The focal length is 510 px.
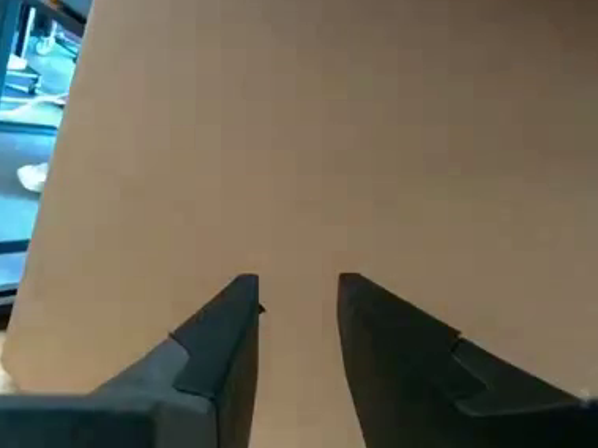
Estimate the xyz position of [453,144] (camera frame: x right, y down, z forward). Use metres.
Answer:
(0.051, -0.027, 0.174)

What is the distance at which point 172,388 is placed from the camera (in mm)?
61

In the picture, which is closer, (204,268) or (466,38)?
(466,38)

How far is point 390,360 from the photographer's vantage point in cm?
7.7

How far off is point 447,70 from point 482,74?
1.1 cm

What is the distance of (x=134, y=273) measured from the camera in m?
0.23

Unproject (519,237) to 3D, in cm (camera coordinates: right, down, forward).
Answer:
(7.0, 0.4, 17.0)

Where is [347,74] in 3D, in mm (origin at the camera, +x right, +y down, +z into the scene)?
(17, -53, 184)

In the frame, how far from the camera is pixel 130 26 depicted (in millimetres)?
213

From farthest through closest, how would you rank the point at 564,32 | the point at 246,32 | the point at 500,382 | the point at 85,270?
the point at 85,270, the point at 246,32, the point at 564,32, the point at 500,382

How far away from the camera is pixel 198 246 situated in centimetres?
21.3

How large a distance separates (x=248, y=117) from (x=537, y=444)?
0.562ft

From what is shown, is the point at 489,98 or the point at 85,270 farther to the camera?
the point at 85,270

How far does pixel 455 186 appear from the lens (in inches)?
6.92

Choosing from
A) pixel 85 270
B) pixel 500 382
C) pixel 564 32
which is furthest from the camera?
pixel 85 270

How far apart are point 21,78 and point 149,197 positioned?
269.1 centimetres

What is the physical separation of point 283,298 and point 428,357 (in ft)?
0.45

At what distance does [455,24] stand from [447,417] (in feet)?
0.47

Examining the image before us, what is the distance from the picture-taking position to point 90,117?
0.740ft

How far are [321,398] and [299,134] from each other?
0.339ft

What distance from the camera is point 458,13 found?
169 millimetres

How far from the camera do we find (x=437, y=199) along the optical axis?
17.8 cm

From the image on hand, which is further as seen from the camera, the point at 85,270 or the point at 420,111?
the point at 85,270
